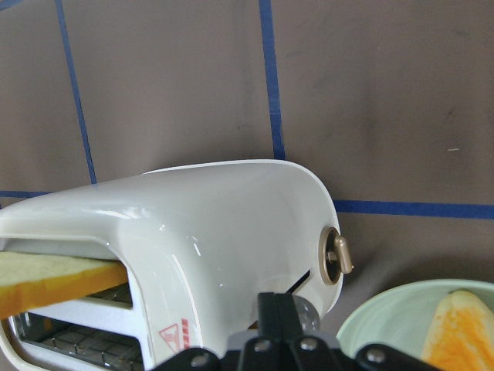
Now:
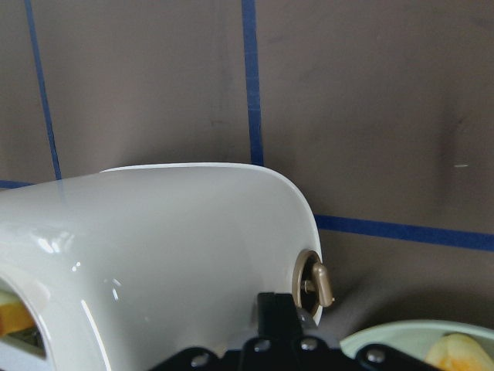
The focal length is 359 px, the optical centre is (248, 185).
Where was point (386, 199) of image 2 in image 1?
[392, 181]
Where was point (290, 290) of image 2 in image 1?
[317, 260]
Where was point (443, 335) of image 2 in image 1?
[448, 293]
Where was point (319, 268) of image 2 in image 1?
[340, 239]
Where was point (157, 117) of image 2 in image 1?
[188, 125]
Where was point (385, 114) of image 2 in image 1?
[388, 110]
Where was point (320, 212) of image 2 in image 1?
[337, 197]
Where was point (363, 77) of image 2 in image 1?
[368, 81]
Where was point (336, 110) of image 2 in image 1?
[346, 109]
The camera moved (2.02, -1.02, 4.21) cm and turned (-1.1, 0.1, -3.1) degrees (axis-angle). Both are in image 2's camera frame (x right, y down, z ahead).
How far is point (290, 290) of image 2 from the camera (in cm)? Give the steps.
In image 1: (317, 260)
Lens distortion: small
Without the rotation = (317, 260) rotated by (1.1, -0.1, 3.1) degrees = (312, 256)
Disparity in y = 256 - 290 = -34 px
Pixels from centre = 256 - 185 = 71 px
Depth = (focal length * move down - pixels from centre * move ahead) / disparity = (359 * (-1.02) - 71 * 4.21) / (-34) = (-366.18 - 298.91) / (-34) = -665.09 / (-34) = 19.6 cm
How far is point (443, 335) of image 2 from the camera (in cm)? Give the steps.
In image 1: (448, 293)
Lens distortion: small
Without the rotation = (448, 293) rotated by (1.1, -0.1, 3.1) degrees = (440, 296)
Disparity in y = 296 - 335 = -39 px
Pixels from centre = 296 - 185 = 111 px
Depth = (focal length * move down - pixels from centre * move ahead) / disparity = (359 * (-1.02) - 111 * 4.21) / (-39) = (-366.18 - 467.31) / (-39) = -833.49 / (-39) = 21.4 cm
